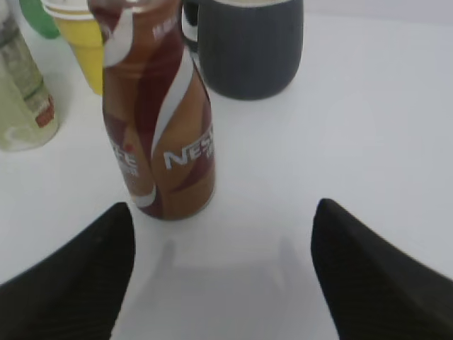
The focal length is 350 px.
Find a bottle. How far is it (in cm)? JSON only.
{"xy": [156, 105], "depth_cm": 15.1}
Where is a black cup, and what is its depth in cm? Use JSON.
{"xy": [250, 39], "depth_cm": 25.0}
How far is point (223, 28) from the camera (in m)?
0.250
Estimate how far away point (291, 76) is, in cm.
29.1
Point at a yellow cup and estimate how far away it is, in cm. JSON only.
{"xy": [79, 28], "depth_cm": 24.9}
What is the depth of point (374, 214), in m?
0.212
